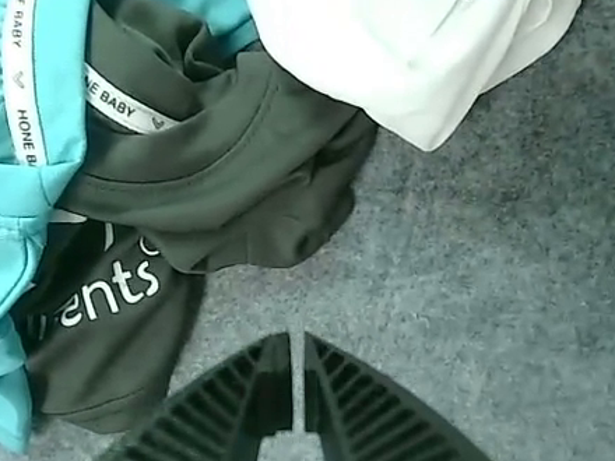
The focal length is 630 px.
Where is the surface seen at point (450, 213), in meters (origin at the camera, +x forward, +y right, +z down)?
(0.256, 0.058, -0.007)

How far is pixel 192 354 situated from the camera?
0.279m

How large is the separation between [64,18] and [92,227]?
0.077 metres

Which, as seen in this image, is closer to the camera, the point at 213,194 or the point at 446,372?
the point at 213,194

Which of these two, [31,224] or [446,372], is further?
[446,372]

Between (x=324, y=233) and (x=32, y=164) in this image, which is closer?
(x=32, y=164)

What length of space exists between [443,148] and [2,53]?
163mm

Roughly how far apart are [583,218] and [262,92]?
0.442 ft

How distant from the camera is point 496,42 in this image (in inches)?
7.69

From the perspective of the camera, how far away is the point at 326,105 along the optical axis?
23.5 cm

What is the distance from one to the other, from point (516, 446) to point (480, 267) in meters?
0.074

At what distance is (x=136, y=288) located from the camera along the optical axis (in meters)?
0.249

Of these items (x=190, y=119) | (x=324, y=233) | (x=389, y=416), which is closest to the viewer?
(x=389, y=416)

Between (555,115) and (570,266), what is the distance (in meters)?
0.060

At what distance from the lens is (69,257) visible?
0.245 metres

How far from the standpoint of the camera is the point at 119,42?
21.6 cm

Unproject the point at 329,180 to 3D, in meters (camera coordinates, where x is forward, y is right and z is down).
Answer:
(0.246, 0.008, -0.019)

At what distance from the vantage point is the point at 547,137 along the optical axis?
9.75 inches

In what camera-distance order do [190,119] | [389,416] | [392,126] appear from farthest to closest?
[190,119], [392,126], [389,416]

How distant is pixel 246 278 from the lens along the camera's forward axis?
0.273 metres

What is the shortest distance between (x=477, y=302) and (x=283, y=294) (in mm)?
81

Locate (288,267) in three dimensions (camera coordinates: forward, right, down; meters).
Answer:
(0.269, -0.008, 0.016)

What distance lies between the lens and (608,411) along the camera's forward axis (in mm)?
247
